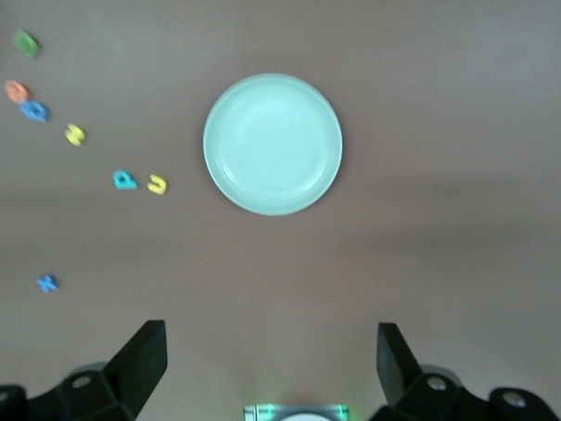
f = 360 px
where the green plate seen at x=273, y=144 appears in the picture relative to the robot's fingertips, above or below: Above
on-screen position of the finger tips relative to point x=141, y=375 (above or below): Above
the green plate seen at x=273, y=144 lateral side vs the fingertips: Left
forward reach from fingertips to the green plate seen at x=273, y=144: 38 cm
